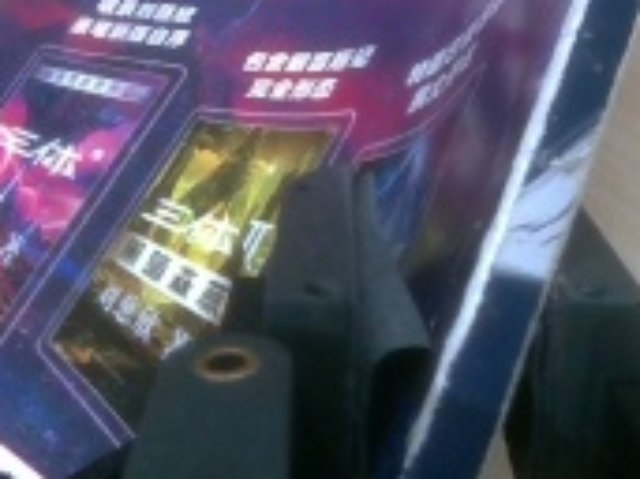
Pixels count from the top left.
Would you say point (364, 372) or the magazine seen at (170, 102) is farther from the camera?
magazine seen at (170, 102)
Measure the straight-line distance from the magazine seen at (170, 102) to point (286, 1). (in centimeters) Just the number.
3.3
how far away is point (552, 230) from the camera in this shot
(in centimeters) Just the number.
6.9
Could you estimate how far point (638, 95) is from the camera (centimeters)? Just the number.
14.4
Estimate how far from the lens point (286, 1) is. (in centimeters) Just the number.
17.0
Check whether the distance from the camera to point (293, 5) is below 40 cm. Yes or no?
Yes
Work out how far point (174, 117) is from the camera's viewpoint. (in centimeters) Just the number.
16.7
Camera-to-point (372, 61) range (centimeters)? Just the number.
15.4
